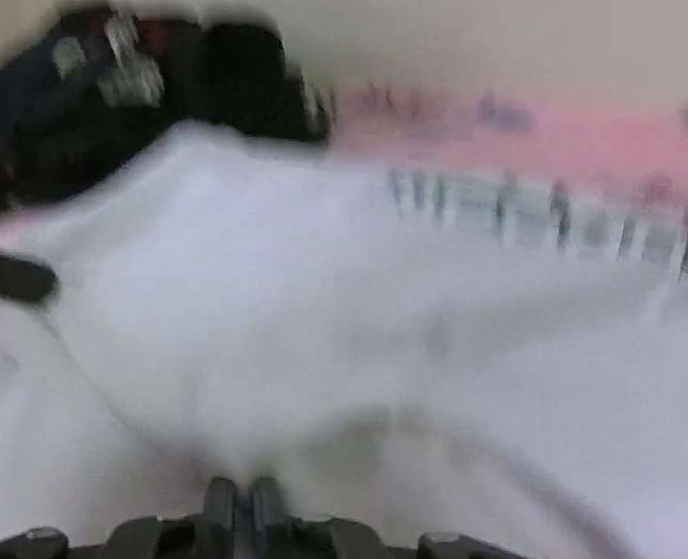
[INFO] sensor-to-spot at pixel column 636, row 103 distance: 16.9 in
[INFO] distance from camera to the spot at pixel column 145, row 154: 16.3 in
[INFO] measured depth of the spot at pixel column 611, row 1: 15.7 in
